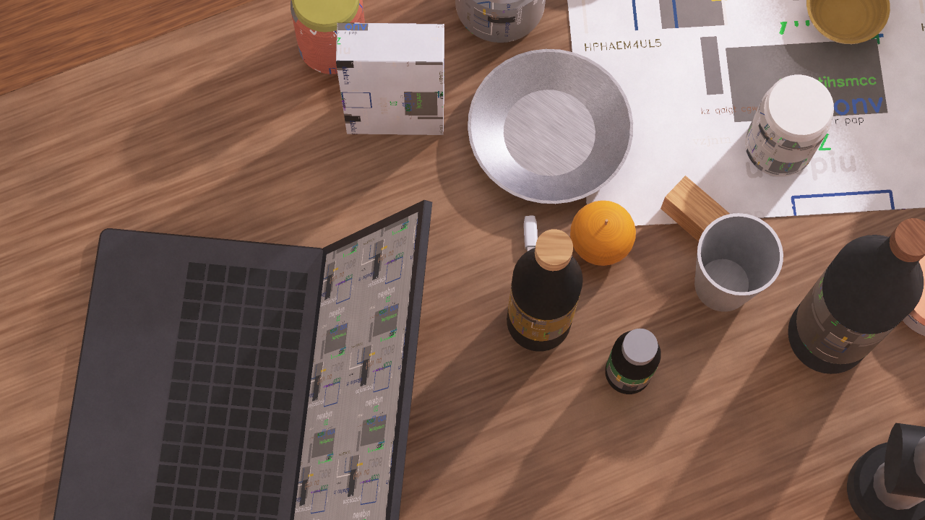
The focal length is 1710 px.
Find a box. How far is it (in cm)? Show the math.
Position in the image: (391, 77)
Endpoints: (338, 78), (443, 78)
Span in the image = 443 - 338 = 105 px
True span ≈ 9.2 cm
Distance from the camera = focal length * true span / span in the image = 1710 * 9.2 / 105 = 149.8 cm
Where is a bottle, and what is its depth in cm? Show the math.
Position in the image: (859, 299)
Endpoints: (832, 261), (897, 325)
Span in the image = sqrt((897 - 832)^2 + (325 - 261)^2) = 91 px
True span ≈ 7.4 cm
Distance from the camera = focal length * true span / span in the image = 1710 * 7.4 / 91 = 139.1 cm
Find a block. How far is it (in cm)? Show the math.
Position in the image: (691, 207)
Endpoints: (671, 190), (709, 223)
Span in the image = sqrt((709 - 671)^2 + (223 - 190)^2) = 50 px
True span ≈ 4.7 cm
Distance from the camera = focal length * true span / span in the image = 1710 * 4.7 / 50 = 160.7 cm
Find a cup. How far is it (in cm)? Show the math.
Position in the image: (736, 261)
Endpoints: (695, 286), (773, 230)
Span in the image = sqrt((773 - 695)^2 + (286 - 230)^2) = 96 px
True span ≈ 8.8 cm
Distance from the camera = focal length * true span / span in the image = 1710 * 8.8 / 96 = 156.8 cm
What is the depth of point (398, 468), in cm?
136.1
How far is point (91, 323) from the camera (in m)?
1.565
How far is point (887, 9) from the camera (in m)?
1.648
